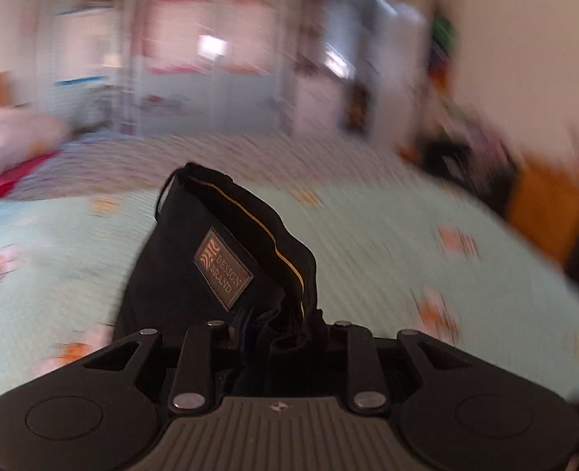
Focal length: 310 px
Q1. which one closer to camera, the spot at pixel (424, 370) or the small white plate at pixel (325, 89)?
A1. I can't tell, because I don't see any small white plate.

